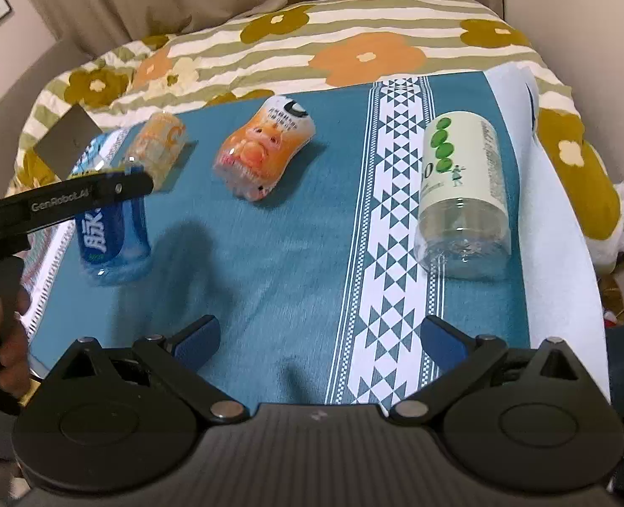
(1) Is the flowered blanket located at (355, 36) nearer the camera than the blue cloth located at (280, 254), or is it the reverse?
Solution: The blue cloth.
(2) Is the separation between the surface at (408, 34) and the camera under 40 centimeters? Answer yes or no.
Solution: No.
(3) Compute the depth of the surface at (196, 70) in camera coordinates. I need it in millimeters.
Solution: Approximately 869 millimeters.
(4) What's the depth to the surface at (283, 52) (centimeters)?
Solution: Approximately 74.1 centimeters.
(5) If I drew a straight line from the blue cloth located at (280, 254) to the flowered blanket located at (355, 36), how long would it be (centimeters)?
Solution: Approximately 74.6 centimeters.
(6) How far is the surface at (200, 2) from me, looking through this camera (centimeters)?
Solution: Approximately 101.5 centimeters.
